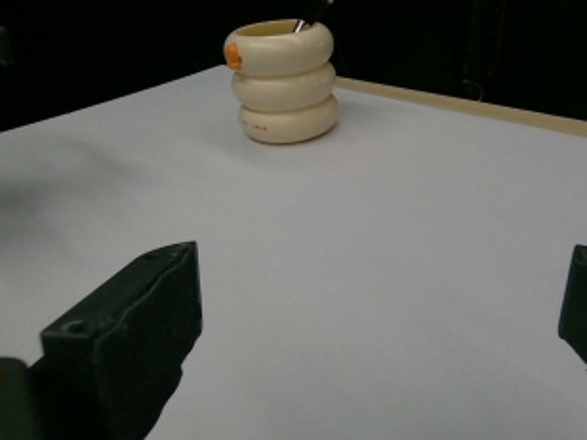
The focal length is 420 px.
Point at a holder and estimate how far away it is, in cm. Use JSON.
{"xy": [284, 80], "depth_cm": 37.0}
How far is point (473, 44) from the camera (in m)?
1.670
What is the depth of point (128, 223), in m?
0.314
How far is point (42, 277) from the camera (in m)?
0.270
